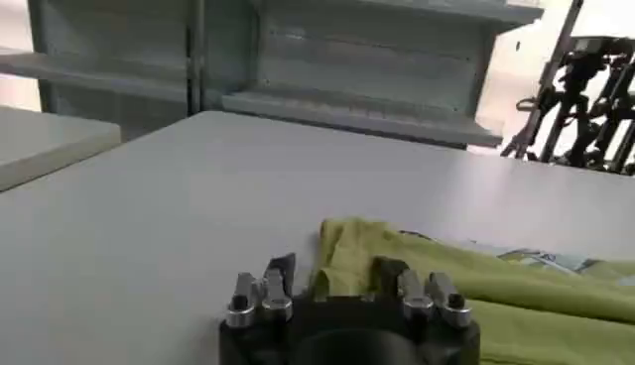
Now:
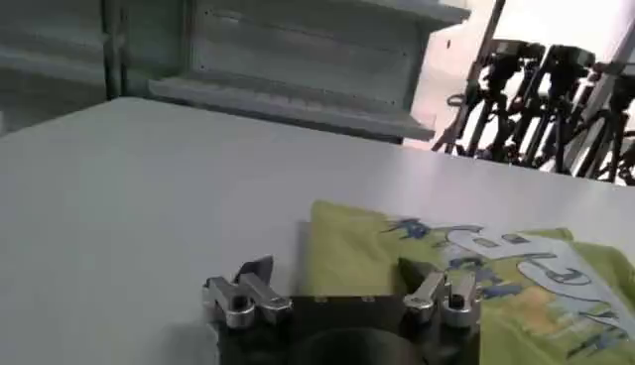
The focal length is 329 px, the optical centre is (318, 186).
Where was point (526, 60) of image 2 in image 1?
[612, 57]
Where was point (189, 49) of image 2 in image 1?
[256, 66]
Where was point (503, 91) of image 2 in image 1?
[583, 92]
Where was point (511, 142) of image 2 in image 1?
[594, 148]
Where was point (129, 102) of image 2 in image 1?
[207, 116]
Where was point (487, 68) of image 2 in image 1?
[564, 69]
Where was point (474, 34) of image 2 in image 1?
[548, 33]
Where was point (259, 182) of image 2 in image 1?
[324, 185]
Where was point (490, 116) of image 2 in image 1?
[567, 120]
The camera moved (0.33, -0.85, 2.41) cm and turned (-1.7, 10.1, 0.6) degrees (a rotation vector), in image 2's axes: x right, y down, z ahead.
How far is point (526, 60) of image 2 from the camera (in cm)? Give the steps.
In image 1: (612, 57)
Lens distortion: small
Corrected for the turn = (612, 57) rotated by (1.7, -10.1, -0.6) degrees = (522, 60)
Disparity in x = 522 − 526 = -4 px, too small to triangulate
Depth ≈ 107.9 cm
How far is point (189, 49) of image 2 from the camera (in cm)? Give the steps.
In image 1: (256, 66)
Lens distortion: small
Corrected for the turn = (256, 66) rotated by (1.7, -10.1, -0.6) degrees = (191, 49)
Disparity in x = 191 − 189 = 2 px, too small to triangulate
Depth ≈ 123.7 cm
